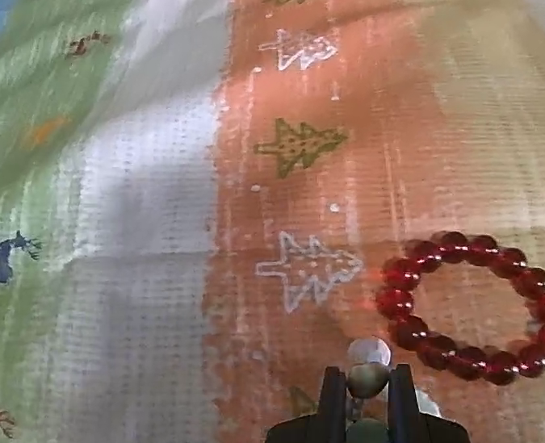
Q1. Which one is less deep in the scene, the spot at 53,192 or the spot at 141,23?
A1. The spot at 53,192 is nearer the lens.

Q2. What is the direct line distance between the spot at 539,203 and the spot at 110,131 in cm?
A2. Approximately 21.5cm.

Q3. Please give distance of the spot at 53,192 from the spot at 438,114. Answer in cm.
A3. Looks like 19.6cm.

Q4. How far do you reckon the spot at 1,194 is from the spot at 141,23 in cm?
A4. 14.5cm or so.

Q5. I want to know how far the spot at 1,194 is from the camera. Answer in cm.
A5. Looks like 23.2cm.

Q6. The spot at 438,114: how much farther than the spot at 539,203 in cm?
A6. 3.4cm more distance.

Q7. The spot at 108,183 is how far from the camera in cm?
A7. The camera is 23.0cm from the spot at 108,183.

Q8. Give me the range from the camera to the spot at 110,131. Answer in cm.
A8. Close to 24.6cm.

